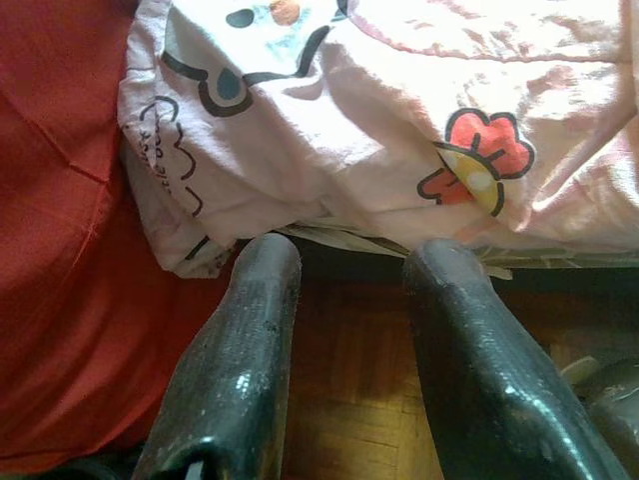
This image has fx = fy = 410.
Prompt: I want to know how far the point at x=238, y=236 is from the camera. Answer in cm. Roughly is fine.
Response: 34

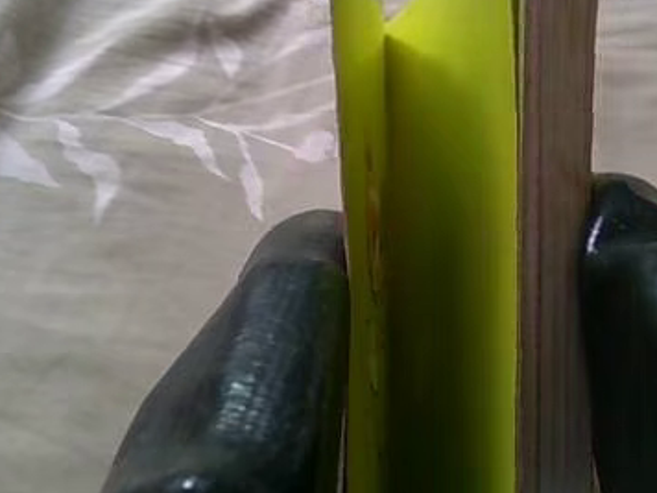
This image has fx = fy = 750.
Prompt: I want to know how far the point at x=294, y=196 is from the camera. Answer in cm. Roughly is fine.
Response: 24

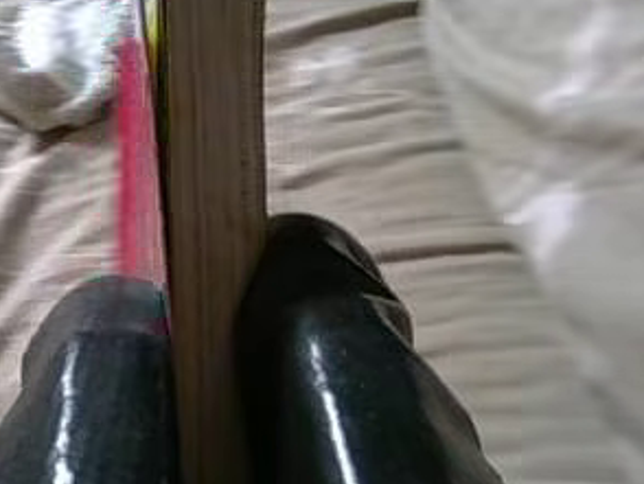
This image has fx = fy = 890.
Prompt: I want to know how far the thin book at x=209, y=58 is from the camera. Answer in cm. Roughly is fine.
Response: 8

